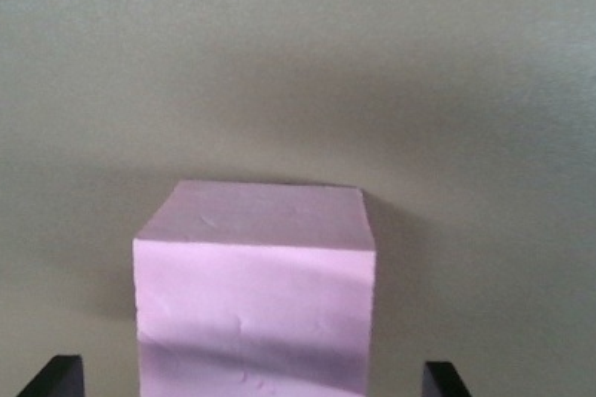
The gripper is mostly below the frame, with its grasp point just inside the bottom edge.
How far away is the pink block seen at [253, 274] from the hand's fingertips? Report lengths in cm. 3.8
